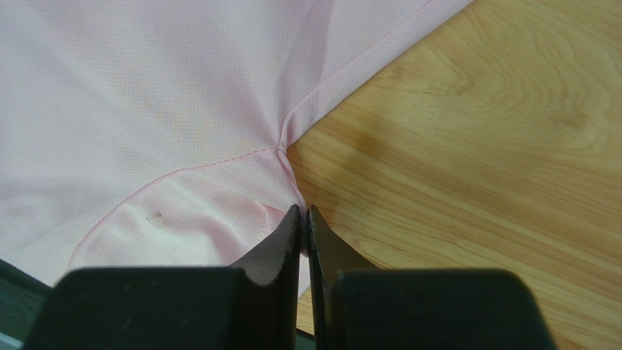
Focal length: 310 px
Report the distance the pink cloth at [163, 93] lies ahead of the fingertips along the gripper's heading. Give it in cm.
4.4 centimetres
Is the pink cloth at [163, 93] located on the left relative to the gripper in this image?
yes
